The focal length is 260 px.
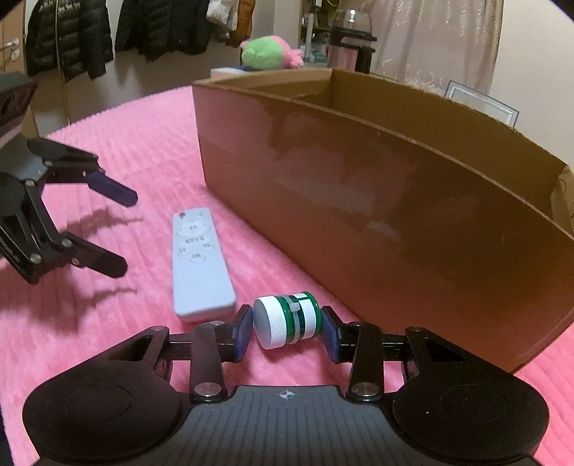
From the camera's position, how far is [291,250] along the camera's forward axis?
0.207m

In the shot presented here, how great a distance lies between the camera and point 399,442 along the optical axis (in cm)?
3.7

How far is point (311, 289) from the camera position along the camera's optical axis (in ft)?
0.640

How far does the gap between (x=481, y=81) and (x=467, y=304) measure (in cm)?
198.9

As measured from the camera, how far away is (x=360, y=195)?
0.417 ft

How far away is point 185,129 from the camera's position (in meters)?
0.441

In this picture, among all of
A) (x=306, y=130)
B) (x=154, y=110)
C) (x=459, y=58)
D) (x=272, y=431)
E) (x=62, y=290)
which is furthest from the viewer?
(x=459, y=58)

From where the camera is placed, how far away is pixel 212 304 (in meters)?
0.150

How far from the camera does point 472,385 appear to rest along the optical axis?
0.047 m

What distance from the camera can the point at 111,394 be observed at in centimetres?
4.4

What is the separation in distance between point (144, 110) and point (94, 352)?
0.650 meters

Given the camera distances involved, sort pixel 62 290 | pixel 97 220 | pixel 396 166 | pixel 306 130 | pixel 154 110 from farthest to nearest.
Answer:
pixel 154 110, pixel 97 220, pixel 62 290, pixel 306 130, pixel 396 166

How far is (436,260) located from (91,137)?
2.146 ft

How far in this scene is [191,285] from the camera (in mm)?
165

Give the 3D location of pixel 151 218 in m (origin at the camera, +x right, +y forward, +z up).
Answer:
(-0.138, 0.250, 0.030)

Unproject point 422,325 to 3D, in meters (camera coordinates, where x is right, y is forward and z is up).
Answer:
(0.075, 0.131, -0.043)

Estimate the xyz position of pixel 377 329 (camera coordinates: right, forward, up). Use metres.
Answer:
(0.033, 0.091, -0.030)

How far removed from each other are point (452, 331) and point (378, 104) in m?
0.290

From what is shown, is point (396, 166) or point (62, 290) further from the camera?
point (62, 290)

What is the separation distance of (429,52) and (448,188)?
6.961 feet

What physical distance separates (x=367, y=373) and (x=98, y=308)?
19.1cm

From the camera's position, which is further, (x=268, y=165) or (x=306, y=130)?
(x=268, y=165)

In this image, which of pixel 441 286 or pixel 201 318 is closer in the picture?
pixel 441 286
